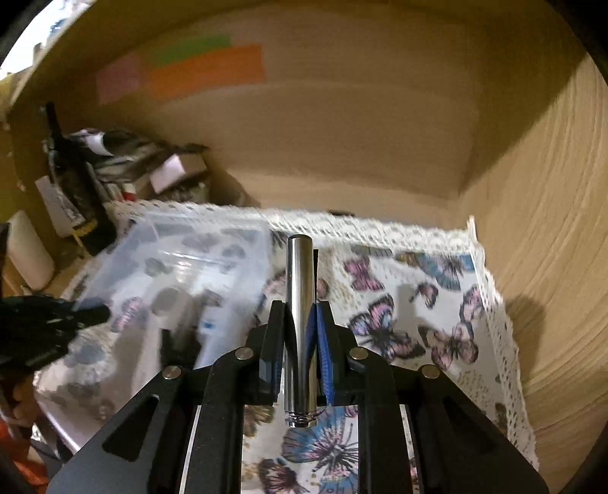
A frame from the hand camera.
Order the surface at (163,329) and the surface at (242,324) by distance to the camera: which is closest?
the surface at (163,329)
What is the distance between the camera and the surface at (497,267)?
20.1 cm
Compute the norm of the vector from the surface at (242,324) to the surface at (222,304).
3.5 cm
